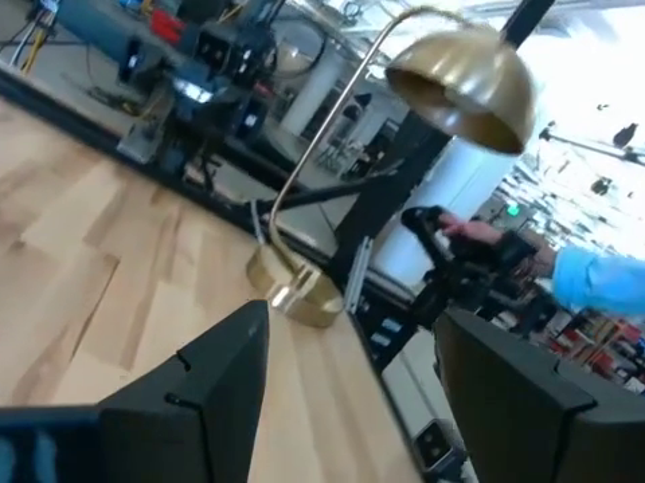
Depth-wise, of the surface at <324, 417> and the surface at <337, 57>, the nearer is the surface at <324, 417>.
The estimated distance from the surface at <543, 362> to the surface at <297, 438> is 30 centimeters.
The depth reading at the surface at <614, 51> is 302 centimeters.
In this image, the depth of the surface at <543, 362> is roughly 7 centimeters.
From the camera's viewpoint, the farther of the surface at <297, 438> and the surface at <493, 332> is the surface at <297, 438>.
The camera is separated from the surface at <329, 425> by 38 centimeters.
